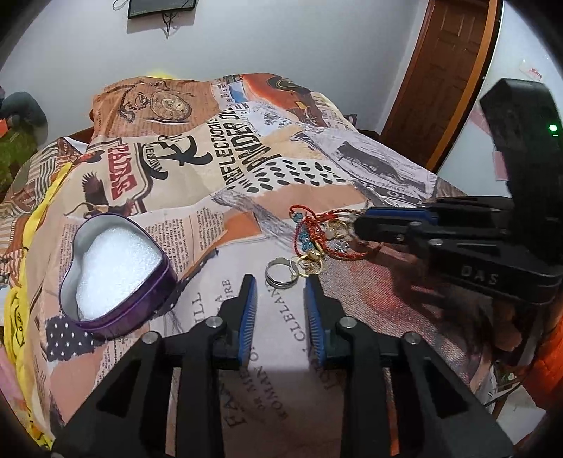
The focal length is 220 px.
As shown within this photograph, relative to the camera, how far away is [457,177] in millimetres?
891

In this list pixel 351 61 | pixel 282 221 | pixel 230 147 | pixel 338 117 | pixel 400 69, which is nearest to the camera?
pixel 282 221

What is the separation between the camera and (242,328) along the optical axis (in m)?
0.08

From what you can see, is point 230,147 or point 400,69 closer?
point 230,147

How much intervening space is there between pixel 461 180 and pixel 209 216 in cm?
127.7

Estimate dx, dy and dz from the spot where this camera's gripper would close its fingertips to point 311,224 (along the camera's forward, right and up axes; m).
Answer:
(0.043, 0.024, 0.037)

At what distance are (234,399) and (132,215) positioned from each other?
208 millimetres

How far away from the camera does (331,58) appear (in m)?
1.26

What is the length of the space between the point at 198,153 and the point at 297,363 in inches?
10.79

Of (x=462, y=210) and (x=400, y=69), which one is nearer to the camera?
(x=462, y=210)

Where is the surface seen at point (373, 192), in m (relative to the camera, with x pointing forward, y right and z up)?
(0.251, 0.114, 0.044)

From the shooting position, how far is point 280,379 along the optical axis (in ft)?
0.27

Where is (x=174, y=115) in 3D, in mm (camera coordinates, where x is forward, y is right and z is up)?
(461, -283, 292)

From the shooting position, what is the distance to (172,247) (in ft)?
0.58

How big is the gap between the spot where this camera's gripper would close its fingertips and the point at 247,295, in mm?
36

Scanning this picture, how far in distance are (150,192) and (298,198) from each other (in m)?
0.17

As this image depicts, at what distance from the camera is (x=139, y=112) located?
0.39 meters

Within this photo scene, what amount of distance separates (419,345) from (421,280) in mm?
84

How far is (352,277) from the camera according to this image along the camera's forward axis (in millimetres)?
139

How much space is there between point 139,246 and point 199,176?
0.437 ft

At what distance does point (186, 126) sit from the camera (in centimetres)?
46.3

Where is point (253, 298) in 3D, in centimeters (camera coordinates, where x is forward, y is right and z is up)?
(10.4, -1.5, -3.6)

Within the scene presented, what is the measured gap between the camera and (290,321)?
0.11 m

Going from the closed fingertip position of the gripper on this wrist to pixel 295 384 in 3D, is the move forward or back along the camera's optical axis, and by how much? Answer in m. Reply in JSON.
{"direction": "back", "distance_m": 0.050}

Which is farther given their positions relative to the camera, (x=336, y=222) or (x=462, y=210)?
(x=336, y=222)

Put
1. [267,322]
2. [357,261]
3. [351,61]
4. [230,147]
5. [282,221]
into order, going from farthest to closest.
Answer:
[351,61] → [230,147] → [282,221] → [357,261] → [267,322]

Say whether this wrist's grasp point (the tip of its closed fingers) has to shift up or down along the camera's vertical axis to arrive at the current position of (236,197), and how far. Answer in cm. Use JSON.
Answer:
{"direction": "up", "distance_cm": 6.1}
